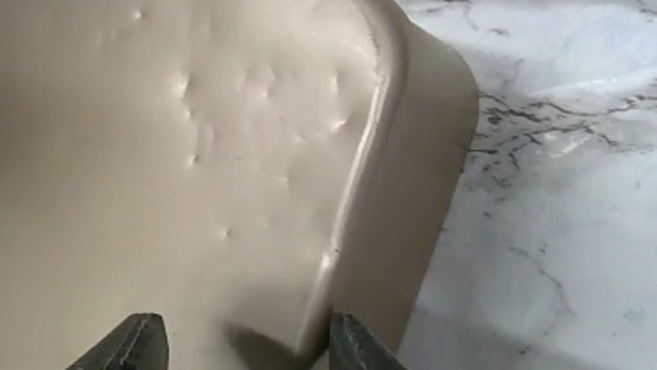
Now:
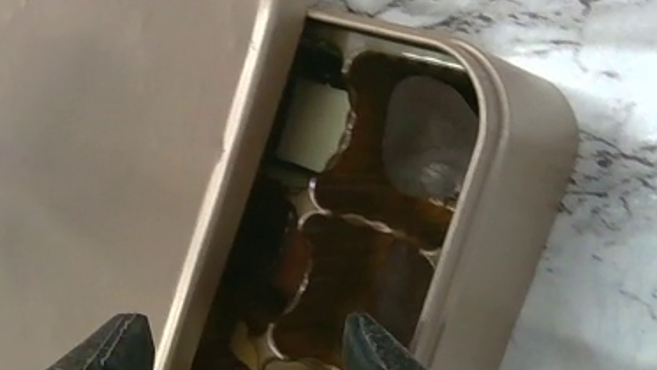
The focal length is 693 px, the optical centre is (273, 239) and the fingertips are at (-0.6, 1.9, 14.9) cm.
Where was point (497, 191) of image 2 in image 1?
[400, 154]
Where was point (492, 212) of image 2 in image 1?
[394, 176]
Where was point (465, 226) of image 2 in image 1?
[366, 193]
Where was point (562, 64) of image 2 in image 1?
[454, 22]
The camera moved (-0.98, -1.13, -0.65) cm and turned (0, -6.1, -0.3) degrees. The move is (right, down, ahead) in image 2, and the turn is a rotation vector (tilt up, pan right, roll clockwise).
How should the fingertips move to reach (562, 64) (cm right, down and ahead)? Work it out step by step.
Match in image 1: (454, 22)
Lens distortion: small
Corrected for the turn = (454, 22) rotated by (0, 6.1, 0.3) degrees = (537, 16)
Shift in y = 16 - 64 = -48 px
Pixels from centre = 16 - 239 = -223 px
Depth = (focal length × move down - pixels from centre × move ahead) / shift = (693 × (-1.13) - (-223) × (-0.65)) / (-48) = (-783.09 - 144.95) / (-48) = -928.04 / (-48) = 19.3 cm
Right of the camera = (x - centre x) × depth / focal length = (562 - 273) × 19.3 / 693 = 8.0 cm
Down from the camera = (y - centre y) × depth / focal length = (64 - 239) × 19.3 / 693 = -4.9 cm
From the fingertips = (right, down, depth) - fingertips = (8.0, -4.9, 19.3) - (-0.6, 1.9, 14.9) = (8.6, -6.8, 4.4) cm
Would the fingertips close on that exact spot? no
